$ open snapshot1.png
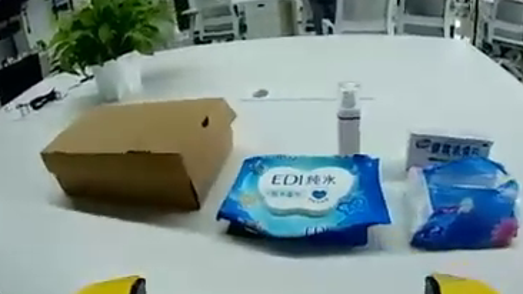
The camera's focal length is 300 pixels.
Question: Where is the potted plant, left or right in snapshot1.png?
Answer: left

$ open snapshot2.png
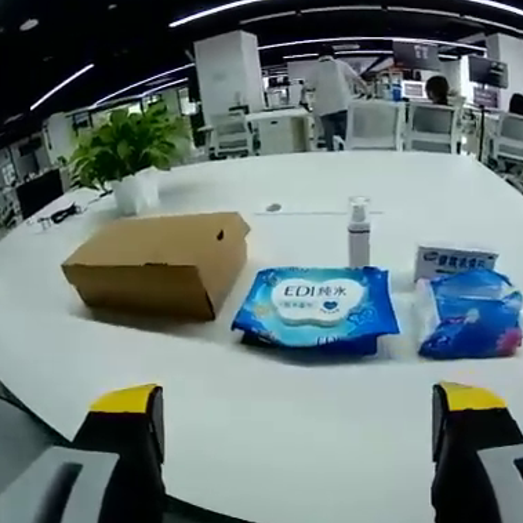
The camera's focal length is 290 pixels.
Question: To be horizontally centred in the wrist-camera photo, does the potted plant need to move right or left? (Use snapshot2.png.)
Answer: right

